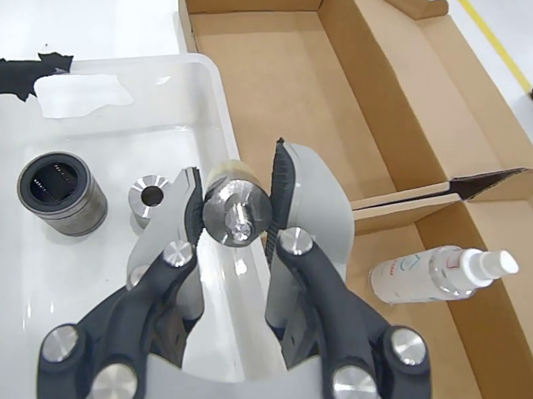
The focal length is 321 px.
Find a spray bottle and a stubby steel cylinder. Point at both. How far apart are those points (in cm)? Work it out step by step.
Spray bottle: pixel (441, 273), depth: about 23.0 cm
Stubby steel cylinder: pixel (232, 222), depth: about 11.3 cm
Gap in the image plane: about 16.0 cm
Depth gap = 23.0 - 11.3 = 11.7 cm
Straight-line distance = sqrt(gap in the image plane^2 + depth gap^2) = sqrt(16.0^2 + 11.7^2) = 19.8 cm
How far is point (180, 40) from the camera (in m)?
0.409
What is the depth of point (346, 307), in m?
0.072
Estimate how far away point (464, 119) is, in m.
0.422
